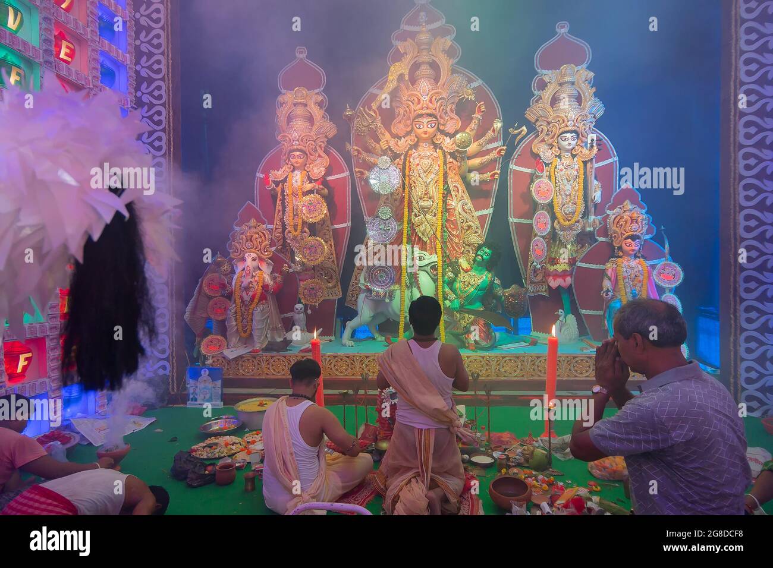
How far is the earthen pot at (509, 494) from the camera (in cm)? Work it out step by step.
Opposite edges: (488, 491), (532, 491)
Real size ≈ 28.5 cm
Size in pixels = 532 − 488 = 44 px
Focal length ≈ 410 px
Distance = focal length × real size ÷ size in pixels = 410 × 28.5 ÷ 44 = 265.6 cm
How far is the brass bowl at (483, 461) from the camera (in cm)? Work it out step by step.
Opposite edges: (468, 459), (494, 461)
Real size ≈ 20.4 cm
Size in pixels = √((494 − 468)² + (461 − 459)²) = 26 px
Distance = focal length × real size ÷ size in pixels = 410 × 20.4 ÷ 26 = 321.7 cm
